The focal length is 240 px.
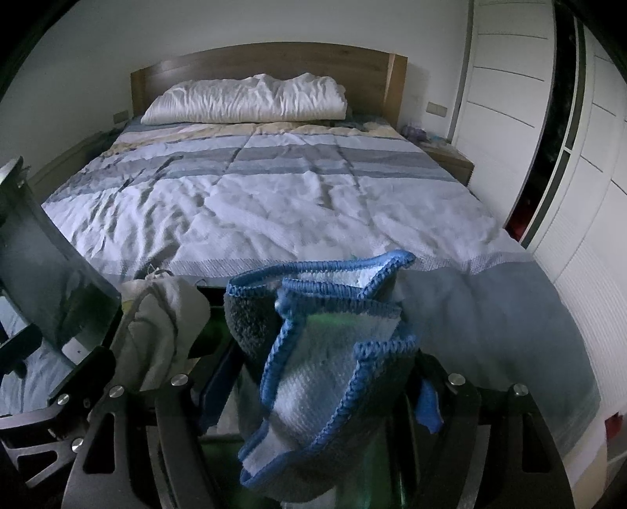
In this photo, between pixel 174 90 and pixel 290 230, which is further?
pixel 174 90

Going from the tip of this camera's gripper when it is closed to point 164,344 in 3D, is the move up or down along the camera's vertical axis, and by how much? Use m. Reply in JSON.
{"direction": "down", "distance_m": 0.024}

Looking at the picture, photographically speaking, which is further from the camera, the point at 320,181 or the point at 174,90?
the point at 174,90

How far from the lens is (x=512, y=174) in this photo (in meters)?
0.956

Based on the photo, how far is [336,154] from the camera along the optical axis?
66.6 centimetres

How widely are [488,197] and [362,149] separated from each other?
99.2cm

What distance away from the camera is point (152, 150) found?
29.25 inches

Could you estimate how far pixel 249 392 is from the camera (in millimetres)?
90

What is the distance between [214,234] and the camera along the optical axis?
13.71 inches

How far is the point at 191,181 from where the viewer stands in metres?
0.495

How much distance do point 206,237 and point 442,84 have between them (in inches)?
71.00

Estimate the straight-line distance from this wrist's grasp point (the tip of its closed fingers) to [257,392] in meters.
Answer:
0.050

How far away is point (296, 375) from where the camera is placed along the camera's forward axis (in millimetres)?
75

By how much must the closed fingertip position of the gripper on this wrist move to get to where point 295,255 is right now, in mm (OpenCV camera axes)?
(-32, -56, 198)

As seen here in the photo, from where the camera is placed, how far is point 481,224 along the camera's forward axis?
1.426 feet

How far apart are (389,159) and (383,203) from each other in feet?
1.033

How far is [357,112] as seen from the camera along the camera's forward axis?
118.7 centimetres

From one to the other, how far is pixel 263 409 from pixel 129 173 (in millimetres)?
857

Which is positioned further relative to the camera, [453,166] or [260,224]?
[453,166]

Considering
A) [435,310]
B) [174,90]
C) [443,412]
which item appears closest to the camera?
[443,412]

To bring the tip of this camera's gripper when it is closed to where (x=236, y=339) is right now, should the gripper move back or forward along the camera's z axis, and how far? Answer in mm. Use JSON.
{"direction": "back", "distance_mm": 37}

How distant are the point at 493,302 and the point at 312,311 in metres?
0.328

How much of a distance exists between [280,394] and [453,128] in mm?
1952

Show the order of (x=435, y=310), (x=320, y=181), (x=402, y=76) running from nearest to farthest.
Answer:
(x=435, y=310)
(x=320, y=181)
(x=402, y=76)

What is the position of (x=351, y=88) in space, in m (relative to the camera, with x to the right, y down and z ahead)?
(0.196, -1.084, 1.162)

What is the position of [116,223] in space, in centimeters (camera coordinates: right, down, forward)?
(-40.7, -9.5, 36.3)

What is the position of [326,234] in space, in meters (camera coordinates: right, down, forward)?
(0.011, -0.053, 0.364)
